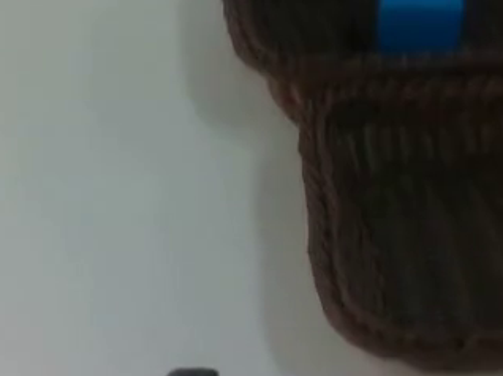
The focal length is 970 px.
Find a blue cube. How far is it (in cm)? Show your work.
Location: (421, 0)
Opposite edges: (378, 8), (462, 8)
Size in pixels = 462 − 378 = 84 px
Real size ≈ 5.0 cm
Depth = focal length × real size / size in pixels = 970 × 5.0 / 84 = 57.7 cm
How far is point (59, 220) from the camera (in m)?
0.565
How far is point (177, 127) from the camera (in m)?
0.622
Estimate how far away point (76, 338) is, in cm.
50.4
